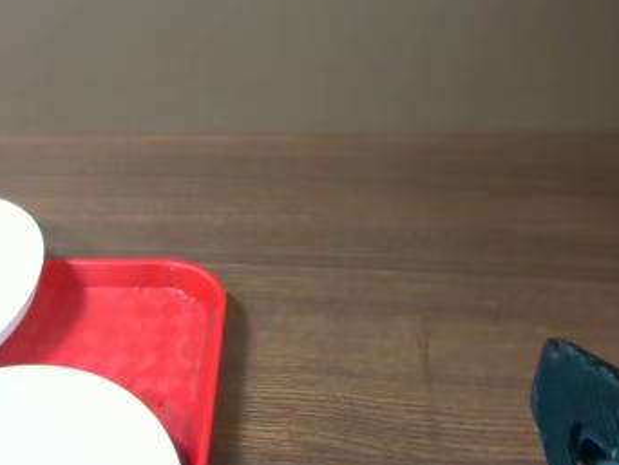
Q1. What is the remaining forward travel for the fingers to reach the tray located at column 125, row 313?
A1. Approx. 22.4 centimetres.

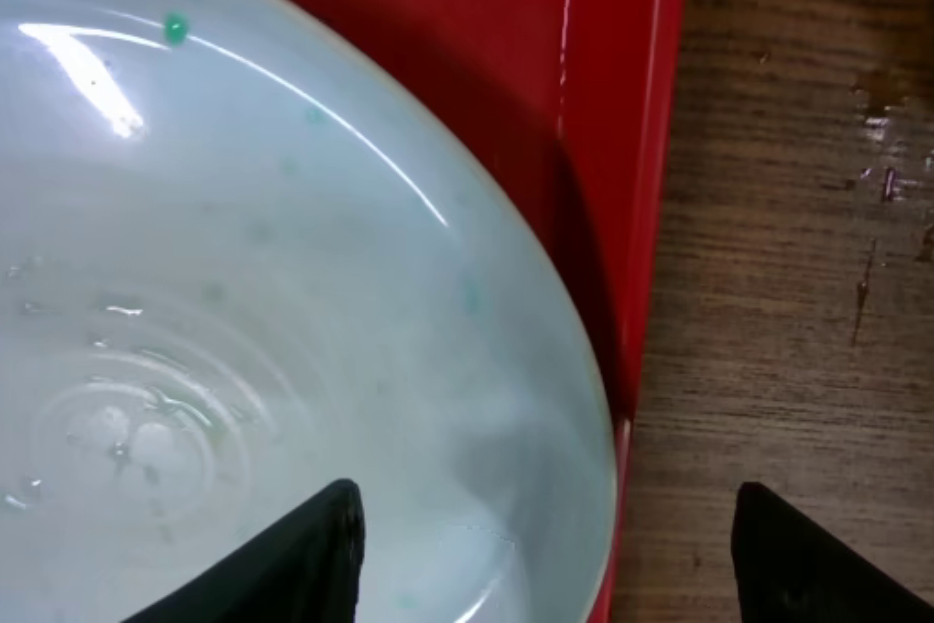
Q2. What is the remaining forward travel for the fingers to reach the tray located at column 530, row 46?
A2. Approx. 3.1 centimetres.

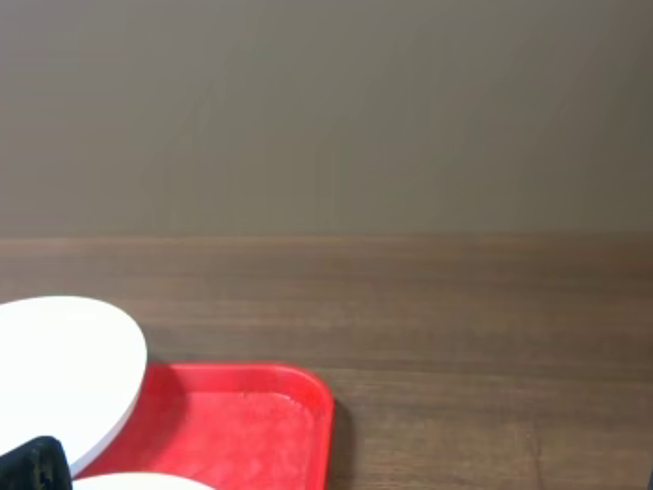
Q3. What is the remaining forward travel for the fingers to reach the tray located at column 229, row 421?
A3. Approx. 22.1 centimetres.

